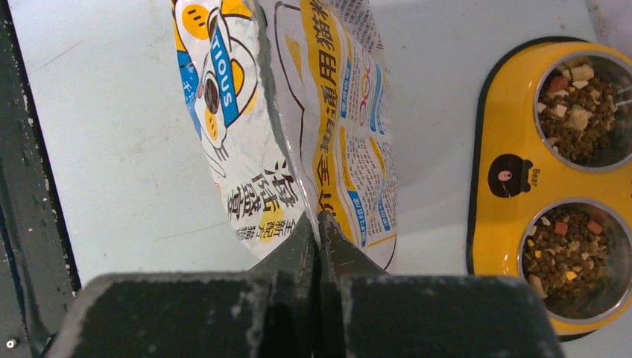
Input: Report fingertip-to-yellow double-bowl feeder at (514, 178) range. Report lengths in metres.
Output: approx 0.307m
